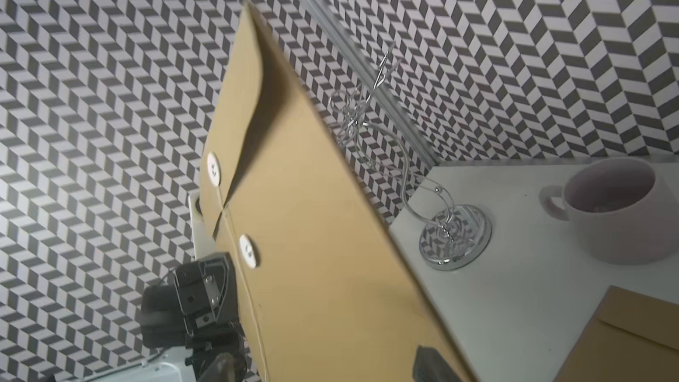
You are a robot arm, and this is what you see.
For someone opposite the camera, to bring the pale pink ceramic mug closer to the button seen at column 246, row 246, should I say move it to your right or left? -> right
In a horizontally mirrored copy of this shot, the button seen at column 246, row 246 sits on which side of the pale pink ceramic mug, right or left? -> right
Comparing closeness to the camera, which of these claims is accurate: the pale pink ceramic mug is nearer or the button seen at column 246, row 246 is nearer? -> the button is nearer
